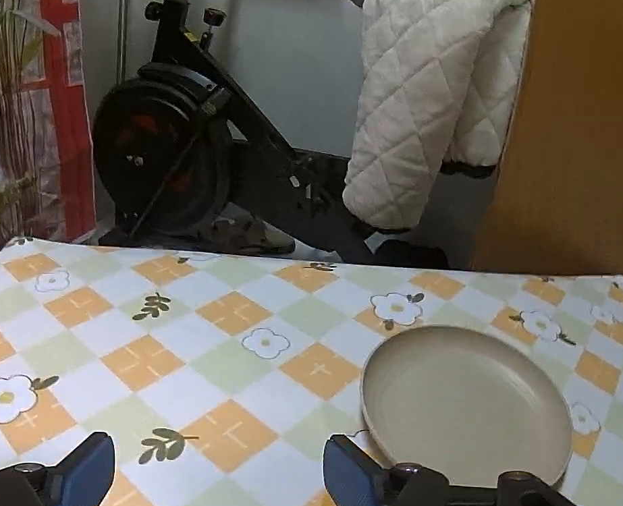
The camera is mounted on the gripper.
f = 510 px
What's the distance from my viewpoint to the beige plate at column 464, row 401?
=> Around 41.9 centimeters
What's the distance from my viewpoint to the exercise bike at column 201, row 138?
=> Around 124.8 centimeters
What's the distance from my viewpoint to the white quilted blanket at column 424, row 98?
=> Around 84.1 centimeters
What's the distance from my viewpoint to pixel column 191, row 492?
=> Around 31.4 centimeters
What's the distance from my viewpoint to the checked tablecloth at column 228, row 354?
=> Around 44.1 centimeters
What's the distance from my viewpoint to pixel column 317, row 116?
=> Around 143.1 centimeters
